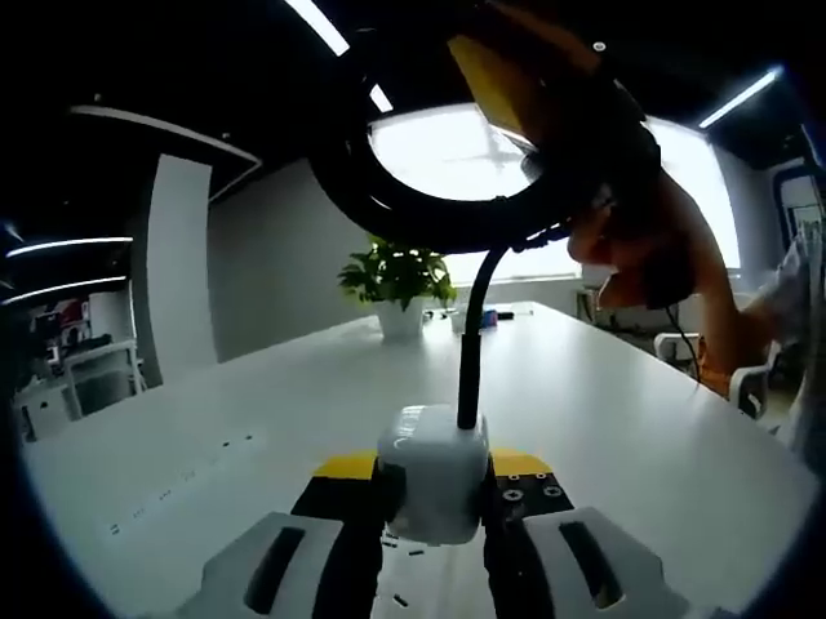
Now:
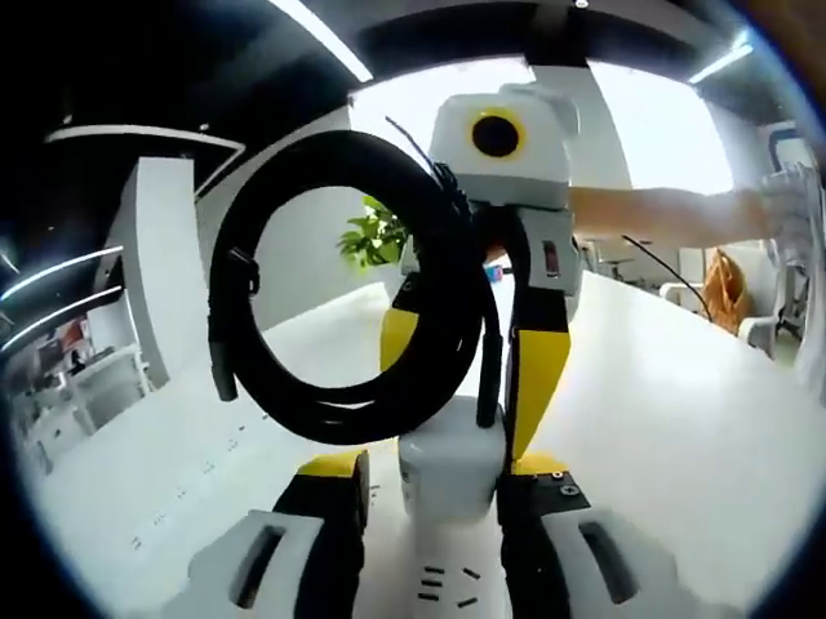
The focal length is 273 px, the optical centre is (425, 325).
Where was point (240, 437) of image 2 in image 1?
[223, 453]
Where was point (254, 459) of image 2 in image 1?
[234, 475]
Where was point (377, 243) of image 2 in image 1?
[377, 278]
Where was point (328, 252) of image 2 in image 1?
[329, 283]
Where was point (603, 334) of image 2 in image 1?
[582, 390]
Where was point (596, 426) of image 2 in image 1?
hidden
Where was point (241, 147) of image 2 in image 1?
[259, 162]
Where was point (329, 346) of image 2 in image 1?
[319, 377]
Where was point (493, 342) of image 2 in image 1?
moved
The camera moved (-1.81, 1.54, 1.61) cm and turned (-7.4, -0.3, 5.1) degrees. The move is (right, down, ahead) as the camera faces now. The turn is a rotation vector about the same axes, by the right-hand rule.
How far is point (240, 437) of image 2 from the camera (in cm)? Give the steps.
Match in image 1: (223, 453)
Lens distortion: too large to triangulate
Estimated depth ~ 23.3 cm
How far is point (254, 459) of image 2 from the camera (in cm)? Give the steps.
Match in image 1: (234, 475)
Lens distortion: too large to triangulate
Estimated depth ~ 19.7 cm
